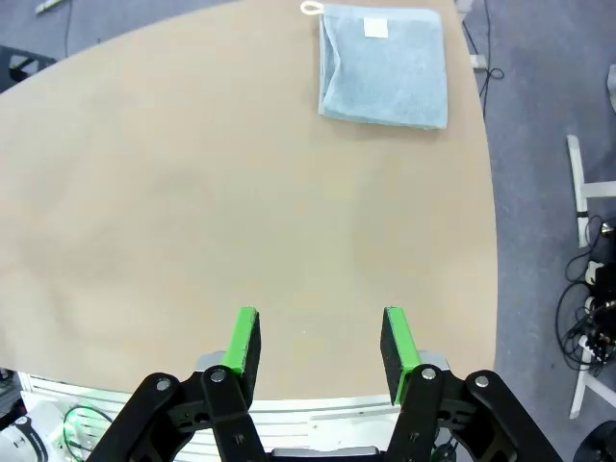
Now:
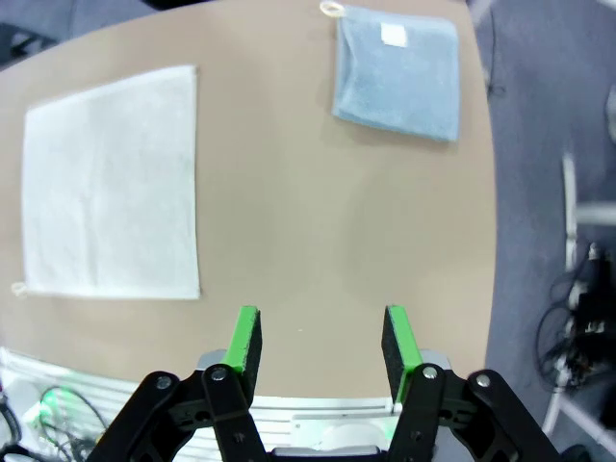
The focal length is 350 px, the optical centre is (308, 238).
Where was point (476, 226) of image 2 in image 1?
[476, 213]
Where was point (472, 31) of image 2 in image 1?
[456, 17]
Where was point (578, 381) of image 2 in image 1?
[603, 357]
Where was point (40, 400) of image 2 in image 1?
[64, 421]
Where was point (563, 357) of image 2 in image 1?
[586, 334]
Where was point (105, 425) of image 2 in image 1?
hidden
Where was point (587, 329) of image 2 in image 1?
[607, 304]
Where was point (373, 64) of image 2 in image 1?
[356, 59]
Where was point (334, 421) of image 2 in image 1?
[351, 419]
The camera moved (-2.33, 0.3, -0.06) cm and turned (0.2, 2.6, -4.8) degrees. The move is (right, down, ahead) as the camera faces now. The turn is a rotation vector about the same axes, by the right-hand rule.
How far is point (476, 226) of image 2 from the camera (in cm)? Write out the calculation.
Match in image 1: (476, 213)
Lens distortion: too large to triangulate
Depth by eye ≈ 44.3 cm
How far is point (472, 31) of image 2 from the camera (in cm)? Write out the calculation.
Match in image 1: (456, 17)
Lens distortion: too large to triangulate
Depth by eye ≈ 42.6 cm
